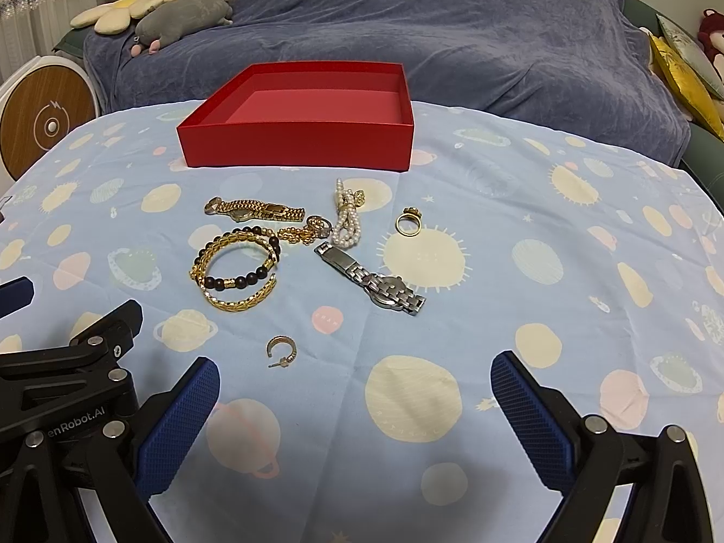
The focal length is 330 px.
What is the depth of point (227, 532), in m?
0.113
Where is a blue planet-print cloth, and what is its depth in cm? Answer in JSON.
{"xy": [365, 475], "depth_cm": 13.9}
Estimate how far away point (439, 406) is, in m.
0.164
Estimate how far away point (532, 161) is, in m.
0.342
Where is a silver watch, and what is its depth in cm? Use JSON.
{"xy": [386, 291], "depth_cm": 21.2}
